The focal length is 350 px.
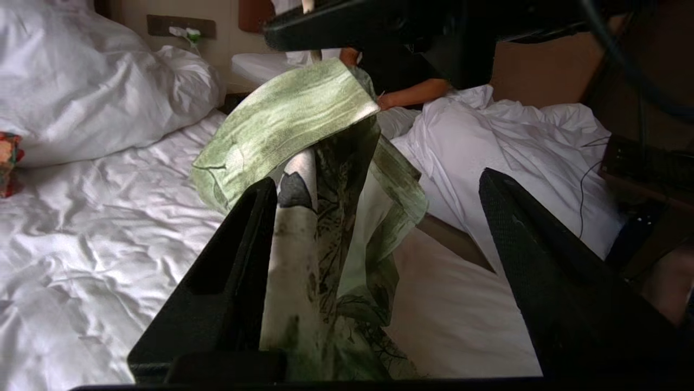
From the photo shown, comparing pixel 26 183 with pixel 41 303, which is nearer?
pixel 41 303

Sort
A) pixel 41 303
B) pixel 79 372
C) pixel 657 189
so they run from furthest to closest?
pixel 657 189 > pixel 41 303 > pixel 79 372

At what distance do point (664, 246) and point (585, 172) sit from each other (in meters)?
0.30

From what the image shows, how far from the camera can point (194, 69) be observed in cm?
113.0

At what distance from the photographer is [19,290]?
490 millimetres

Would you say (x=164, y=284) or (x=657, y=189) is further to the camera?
(x=657, y=189)

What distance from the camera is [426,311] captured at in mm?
590

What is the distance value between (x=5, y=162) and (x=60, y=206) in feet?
0.37

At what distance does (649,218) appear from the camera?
1.02 meters

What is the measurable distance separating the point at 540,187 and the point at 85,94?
1225 mm

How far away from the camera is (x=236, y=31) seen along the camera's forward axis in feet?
6.49

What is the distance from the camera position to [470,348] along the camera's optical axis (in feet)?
1.77

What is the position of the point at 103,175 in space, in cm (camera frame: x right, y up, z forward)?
(-53.2, 5.4, 75.5)

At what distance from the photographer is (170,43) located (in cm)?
174.4

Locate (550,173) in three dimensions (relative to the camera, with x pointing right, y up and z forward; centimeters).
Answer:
(65.4, 8.4, 111.1)

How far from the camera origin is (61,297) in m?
0.49

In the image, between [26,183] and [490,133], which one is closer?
[26,183]

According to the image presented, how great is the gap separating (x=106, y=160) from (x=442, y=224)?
44.01 inches

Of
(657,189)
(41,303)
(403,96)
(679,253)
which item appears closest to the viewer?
(41,303)

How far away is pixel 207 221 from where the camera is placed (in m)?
0.69

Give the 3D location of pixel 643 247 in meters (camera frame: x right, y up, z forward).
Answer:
(0.918, -0.149, 1.061)

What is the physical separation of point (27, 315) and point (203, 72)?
886mm

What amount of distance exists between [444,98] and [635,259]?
0.87 meters
